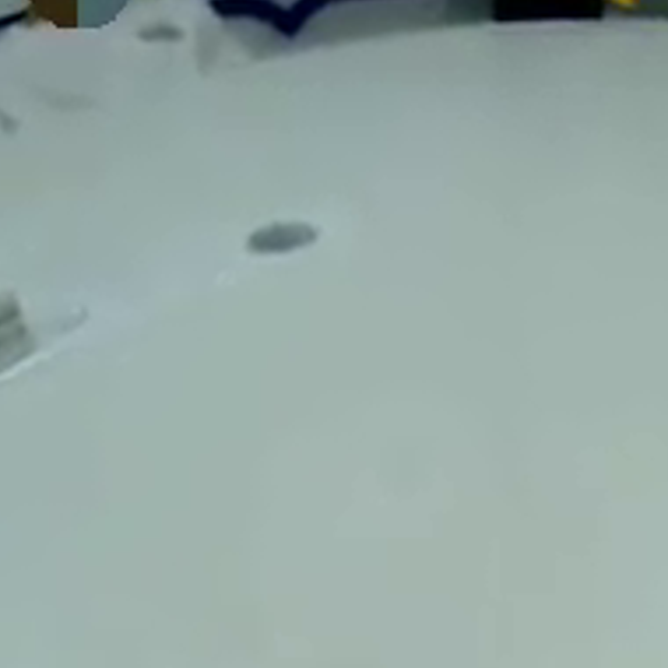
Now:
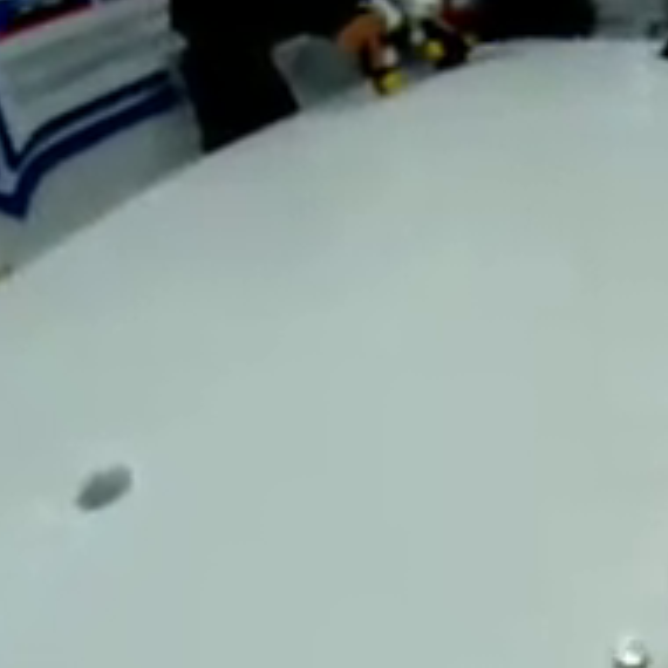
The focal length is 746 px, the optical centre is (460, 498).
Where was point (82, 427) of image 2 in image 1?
[284, 186]
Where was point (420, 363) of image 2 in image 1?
[665, 240]
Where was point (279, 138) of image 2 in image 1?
[572, 31]
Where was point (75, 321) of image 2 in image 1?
[315, 105]
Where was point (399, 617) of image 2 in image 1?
[562, 453]
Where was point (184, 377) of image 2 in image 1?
[410, 175]
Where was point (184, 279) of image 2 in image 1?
[440, 103]
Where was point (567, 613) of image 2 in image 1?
out of view
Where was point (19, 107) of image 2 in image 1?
out of view
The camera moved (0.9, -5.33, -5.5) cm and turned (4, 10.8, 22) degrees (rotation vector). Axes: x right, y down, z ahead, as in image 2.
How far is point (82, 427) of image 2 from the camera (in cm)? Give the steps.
Same point in image 1: (284, 186)
Lens distortion: too large to triangulate
Estimated depth ≈ 49.6 cm
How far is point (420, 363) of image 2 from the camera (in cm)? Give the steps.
Same point in image 1: (665, 240)
Lens distortion: too large to triangulate
Estimated depth ≈ 48.1 cm
